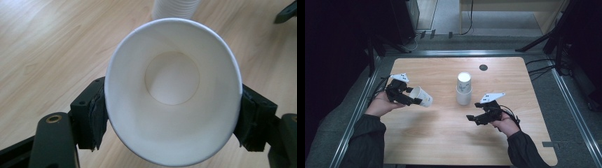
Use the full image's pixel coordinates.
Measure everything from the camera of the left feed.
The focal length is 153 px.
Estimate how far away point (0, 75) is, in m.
0.21
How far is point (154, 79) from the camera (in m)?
0.14
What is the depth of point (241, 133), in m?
0.08
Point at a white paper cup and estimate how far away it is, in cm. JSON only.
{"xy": [173, 101], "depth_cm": 14.2}
